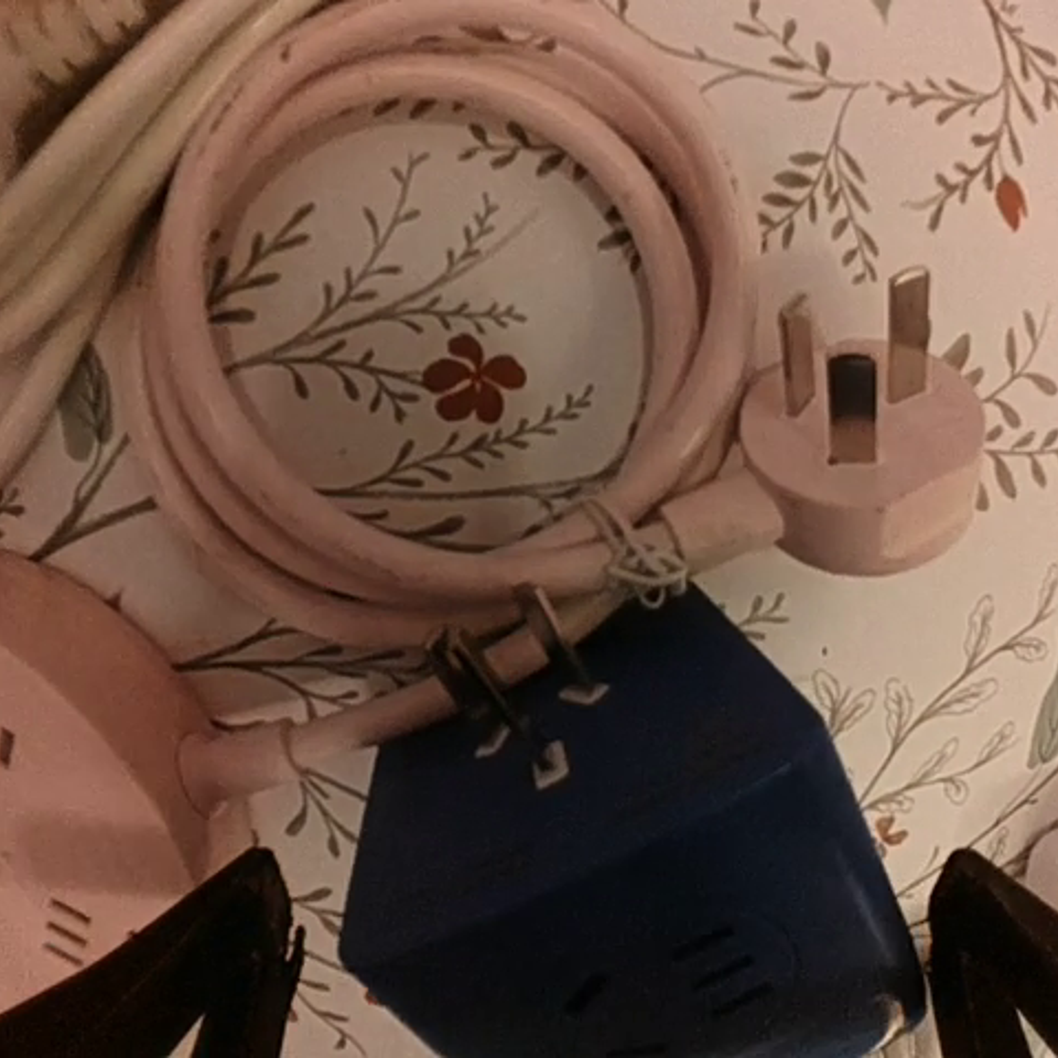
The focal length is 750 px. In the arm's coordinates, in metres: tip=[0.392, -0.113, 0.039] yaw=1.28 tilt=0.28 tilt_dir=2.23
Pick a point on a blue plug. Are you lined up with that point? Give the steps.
Blue plug: at (686, 898)
Going straight down, the gripper lands at: (611, 907)
Offset right in the picture: about 0.004 m
Offset up in the picture: about 0.017 m
Picture right, in the arm's axes = (cos(yaw), sin(yaw)) = (cos(1.28), sin(1.28)) = (0.287, 0.958)
Picture up, in the arm's axes = (-sin(yaw), cos(yaw)) = (-0.958, 0.287)
Move = offset right * picture right + offset up * picture up = 0.004 * (0.287, 0.958) + 0.017 * (-0.958, 0.287) = (-0.015, 0.009) m
Target = tip + move = (0.392, -0.113) + (-0.015, 0.009) = (0.377, -0.104) m
Distance to move = sqrt((-0.015)^2 + 0.009^2) = 0.017 m
Lined up (within 0.02 m)? 0.017 < 0.02, so yes
